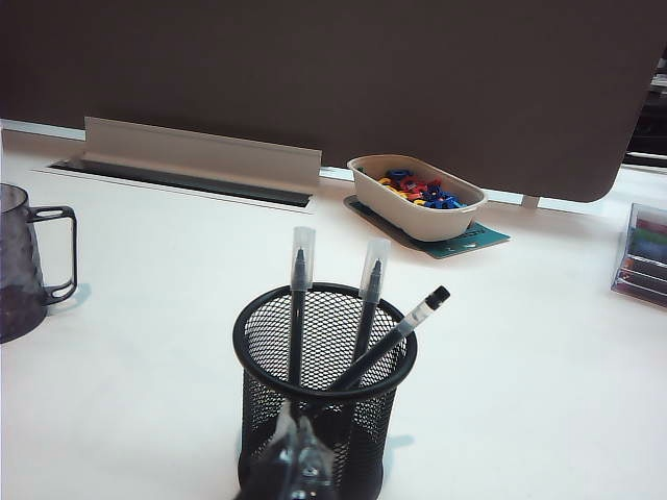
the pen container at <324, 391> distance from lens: 19.7 cm
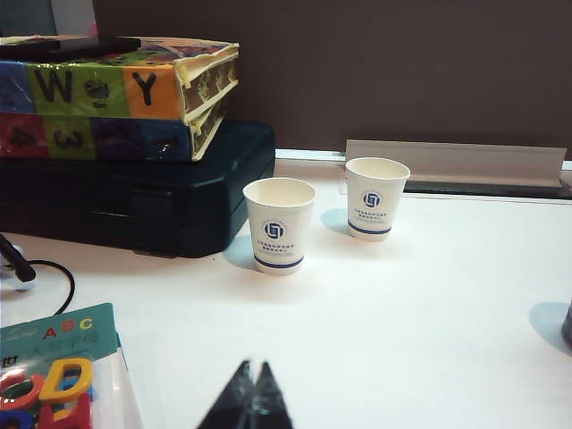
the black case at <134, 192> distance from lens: 42.5 cm
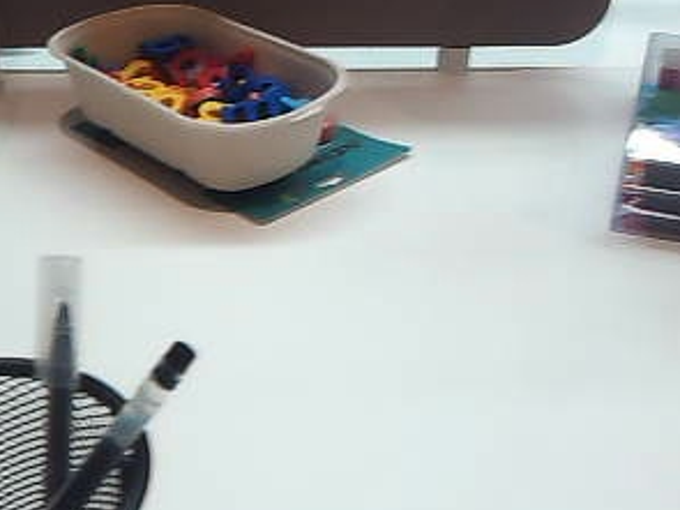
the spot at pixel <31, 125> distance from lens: 66.0 cm
